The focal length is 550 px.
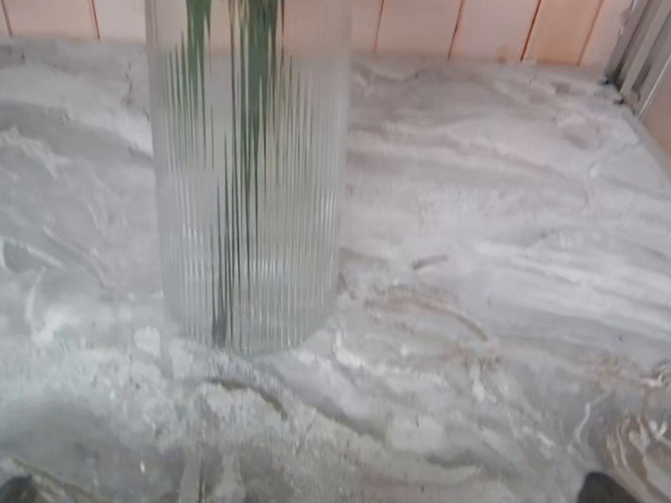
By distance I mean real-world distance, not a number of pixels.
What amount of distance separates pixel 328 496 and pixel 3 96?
1.073ft

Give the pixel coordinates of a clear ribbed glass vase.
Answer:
(248, 97)

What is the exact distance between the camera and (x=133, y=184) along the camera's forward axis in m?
0.32

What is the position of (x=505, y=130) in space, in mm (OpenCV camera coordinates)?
(121, -83, 393)

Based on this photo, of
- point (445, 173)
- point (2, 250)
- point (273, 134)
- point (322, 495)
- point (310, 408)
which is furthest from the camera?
point (445, 173)

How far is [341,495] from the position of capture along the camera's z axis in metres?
0.22

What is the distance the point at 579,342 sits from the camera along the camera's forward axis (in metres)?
0.28

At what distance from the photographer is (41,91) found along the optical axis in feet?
1.21

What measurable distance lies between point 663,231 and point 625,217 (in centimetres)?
2.2

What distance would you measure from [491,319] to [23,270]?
0.23 meters

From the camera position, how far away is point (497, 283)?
0.30m

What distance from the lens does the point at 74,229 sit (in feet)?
0.94

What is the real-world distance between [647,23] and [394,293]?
35.0 centimetres

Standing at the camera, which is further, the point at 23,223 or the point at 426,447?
the point at 23,223

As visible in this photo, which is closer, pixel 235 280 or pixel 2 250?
pixel 235 280

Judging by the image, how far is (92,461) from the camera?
0.698ft

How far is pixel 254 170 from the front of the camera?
201mm

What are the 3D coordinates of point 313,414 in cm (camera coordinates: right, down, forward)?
(-1.1, 6.3, 23.5)
